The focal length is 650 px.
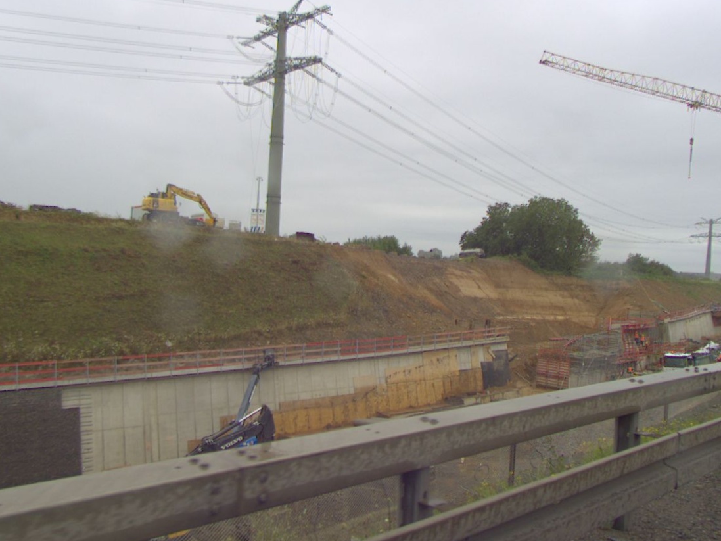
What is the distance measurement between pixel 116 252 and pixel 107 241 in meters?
1.86

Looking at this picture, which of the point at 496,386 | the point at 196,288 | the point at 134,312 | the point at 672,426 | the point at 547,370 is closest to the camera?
the point at 672,426

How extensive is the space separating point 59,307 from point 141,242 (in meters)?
12.3

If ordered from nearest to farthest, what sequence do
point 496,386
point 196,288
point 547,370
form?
1. point 196,288
2. point 496,386
3. point 547,370

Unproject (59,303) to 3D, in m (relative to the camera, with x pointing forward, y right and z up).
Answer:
(43.02, -20.42, -2.15)

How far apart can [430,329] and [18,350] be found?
37.7m

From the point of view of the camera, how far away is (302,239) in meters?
73.8

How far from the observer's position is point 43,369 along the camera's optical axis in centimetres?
3513

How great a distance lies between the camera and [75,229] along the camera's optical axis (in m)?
51.4

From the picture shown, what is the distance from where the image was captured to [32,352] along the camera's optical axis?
38083 mm

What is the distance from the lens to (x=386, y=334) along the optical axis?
59.0m

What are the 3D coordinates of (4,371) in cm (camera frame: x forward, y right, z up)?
(3628, -2056, -561)

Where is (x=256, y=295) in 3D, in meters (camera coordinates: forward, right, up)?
(55.03, -8.85, -2.06)

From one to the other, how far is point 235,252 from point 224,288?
7.03m

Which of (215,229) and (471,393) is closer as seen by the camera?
(471,393)

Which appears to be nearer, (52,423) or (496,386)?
(52,423)

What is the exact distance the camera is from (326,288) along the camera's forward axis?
6146 cm

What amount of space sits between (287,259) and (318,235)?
324 inches

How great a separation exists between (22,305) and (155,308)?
9266 mm

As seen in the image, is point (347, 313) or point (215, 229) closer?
point (347, 313)

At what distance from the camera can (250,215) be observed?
72.9 metres

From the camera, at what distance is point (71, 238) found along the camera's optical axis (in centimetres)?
4998

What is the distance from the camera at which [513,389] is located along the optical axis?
64733 millimetres
